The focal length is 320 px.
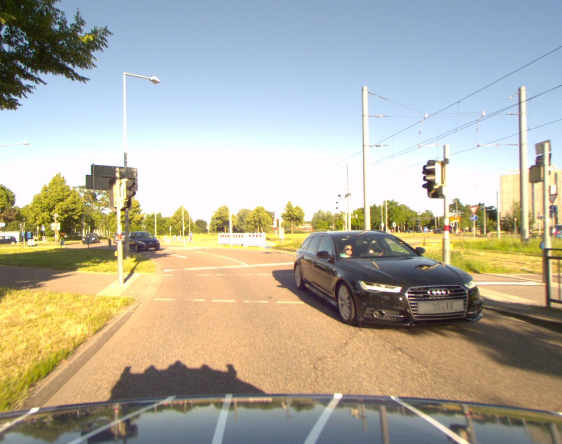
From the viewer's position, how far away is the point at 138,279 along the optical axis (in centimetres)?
1061

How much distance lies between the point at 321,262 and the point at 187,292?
12.7 ft

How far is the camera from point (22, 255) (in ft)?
63.8

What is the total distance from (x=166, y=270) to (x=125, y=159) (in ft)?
20.8

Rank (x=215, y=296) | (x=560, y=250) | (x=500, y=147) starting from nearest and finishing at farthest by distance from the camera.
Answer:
(x=215, y=296), (x=560, y=250), (x=500, y=147)

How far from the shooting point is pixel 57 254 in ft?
64.4

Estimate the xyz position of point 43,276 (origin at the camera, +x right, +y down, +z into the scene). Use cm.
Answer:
(-922, 211, 1112)

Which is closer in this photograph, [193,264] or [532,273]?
[532,273]

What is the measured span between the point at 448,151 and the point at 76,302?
31.7ft

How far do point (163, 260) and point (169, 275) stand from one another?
589 centimetres

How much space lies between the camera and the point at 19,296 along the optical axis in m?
7.45

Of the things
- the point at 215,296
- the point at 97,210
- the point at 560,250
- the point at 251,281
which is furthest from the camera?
the point at 97,210

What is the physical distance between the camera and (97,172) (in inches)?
574

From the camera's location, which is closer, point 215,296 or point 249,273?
point 215,296

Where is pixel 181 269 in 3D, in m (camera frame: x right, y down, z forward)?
(-4.27, 2.03, 13.11)

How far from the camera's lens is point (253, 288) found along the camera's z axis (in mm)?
8954

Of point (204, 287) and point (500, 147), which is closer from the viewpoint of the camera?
point (204, 287)

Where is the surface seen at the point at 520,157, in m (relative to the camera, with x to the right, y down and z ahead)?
(12.26, -3.31, 19.43)

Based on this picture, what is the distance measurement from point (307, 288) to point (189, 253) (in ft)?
49.5

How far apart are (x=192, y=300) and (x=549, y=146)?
9705 millimetres

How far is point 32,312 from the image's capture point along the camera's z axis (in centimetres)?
575

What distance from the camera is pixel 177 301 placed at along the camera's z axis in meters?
7.36

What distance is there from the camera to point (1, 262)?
1486cm
